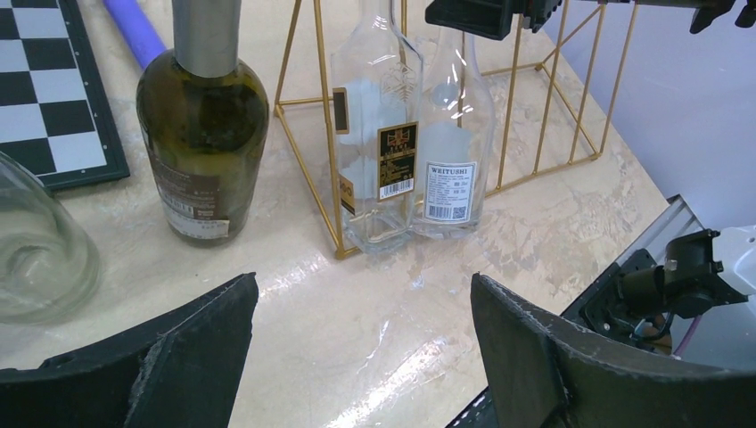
How far is the rack at column 331, row 152 laterally from where the fingertips are? Report lengths in inches. Answer in a sentence.
Answer: I'd say 1.6 inches left.
The rack at column 331, row 152: still ahead of the fingertips after they advance 5 inches in the direction they face?
Answer: Yes.
